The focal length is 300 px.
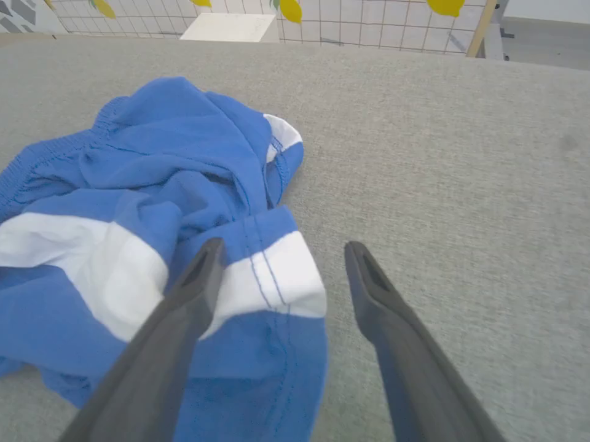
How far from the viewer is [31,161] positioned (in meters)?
0.175

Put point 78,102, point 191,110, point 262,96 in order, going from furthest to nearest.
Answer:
point 78,102 → point 262,96 → point 191,110

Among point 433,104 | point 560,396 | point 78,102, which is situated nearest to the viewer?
point 560,396

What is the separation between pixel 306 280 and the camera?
0.100m

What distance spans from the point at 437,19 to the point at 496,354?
74.1cm

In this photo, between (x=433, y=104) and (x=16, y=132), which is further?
(x=16, y=132)

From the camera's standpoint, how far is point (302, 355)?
0.114 meters

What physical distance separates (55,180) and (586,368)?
11.59 inches

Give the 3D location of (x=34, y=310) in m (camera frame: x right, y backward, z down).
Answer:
(-0.116, -0.126, 0.040)

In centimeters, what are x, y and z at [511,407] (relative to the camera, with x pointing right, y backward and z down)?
(9.2, -13.1, 7.9)

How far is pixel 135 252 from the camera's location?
0.097 m

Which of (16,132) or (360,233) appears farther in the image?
(16,132)

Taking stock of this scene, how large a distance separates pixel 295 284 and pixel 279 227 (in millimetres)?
23

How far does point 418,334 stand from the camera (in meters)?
0.073

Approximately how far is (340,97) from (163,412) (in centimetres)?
23.4

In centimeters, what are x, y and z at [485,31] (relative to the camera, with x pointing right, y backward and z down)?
(40.0, -64.9, -39.9)

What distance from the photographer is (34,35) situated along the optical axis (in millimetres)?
1043

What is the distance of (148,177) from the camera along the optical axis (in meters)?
0.155

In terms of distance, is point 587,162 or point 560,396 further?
point 587,162

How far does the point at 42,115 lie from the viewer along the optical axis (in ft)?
0.883

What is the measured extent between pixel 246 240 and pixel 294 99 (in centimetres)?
17.0

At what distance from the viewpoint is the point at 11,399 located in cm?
15.0

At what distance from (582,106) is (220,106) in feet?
0.817
